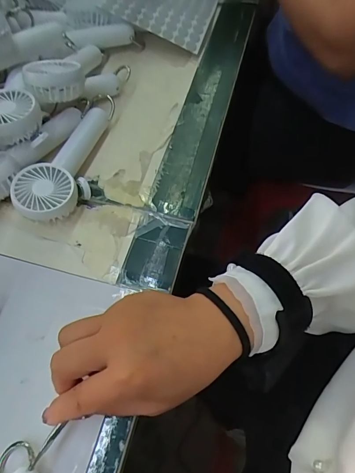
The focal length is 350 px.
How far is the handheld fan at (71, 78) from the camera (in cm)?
38.2
